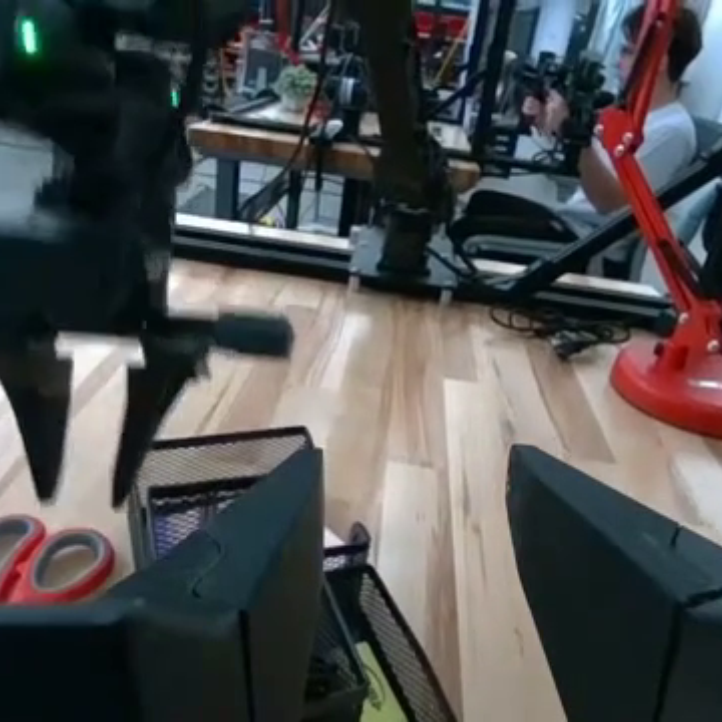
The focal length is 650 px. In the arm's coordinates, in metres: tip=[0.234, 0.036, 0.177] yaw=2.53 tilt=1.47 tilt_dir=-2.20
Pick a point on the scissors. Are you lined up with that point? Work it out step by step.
Scissors: at (9, 568)
Going straight down, the gripper lands: below the picture
Error right in the picture ≈ -0.168 m
Error up in the picture ≈ 0.158 m
Picture right, in the arm's axes = (cos(yaw), sin(yaw)) = (cos(2.53), sin(2.53)) = (-0.819, 0.574)
Picture up, in the arm's axes = (-sin(yaw), cos(yaw)) = (-0.574, -0.819)
Move = error right * picture right + error up * picture up = -0.168 * (-0.819, 0.574) + 0.158 * (-0.574, -0.819) = (0.047, -0.226) m
Goal = tip + move = (0.234, 0.036) + (0.047, -0.226) = (0.281, -0.190) m
Distance to move = sqrt(0.047^2 + (-0.226)^2) = 0.231 m
Lined up (within 0.02 m)? 0.231 >= 0.02, so no
